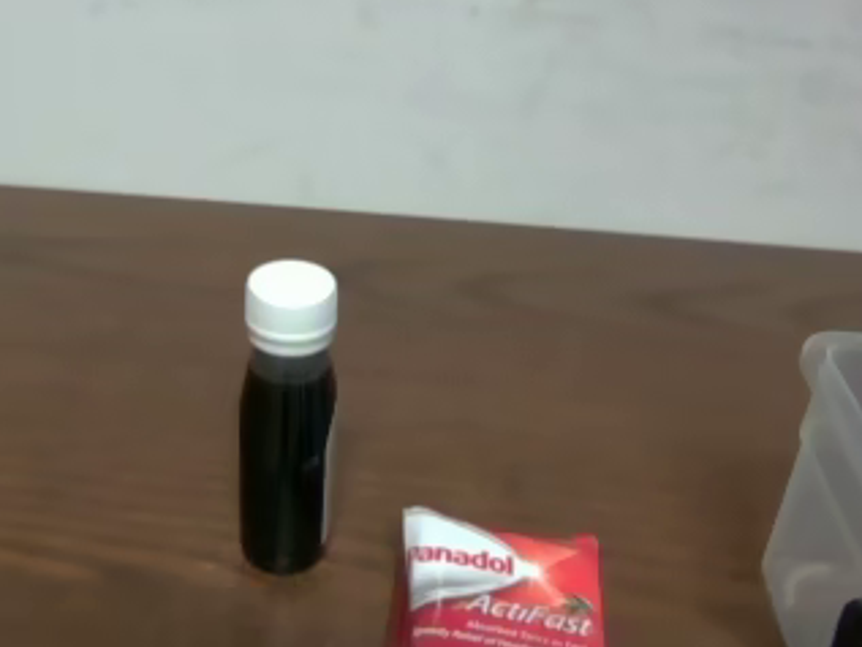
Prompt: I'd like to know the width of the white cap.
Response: 28 millimetres

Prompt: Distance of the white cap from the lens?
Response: 281 millimetres

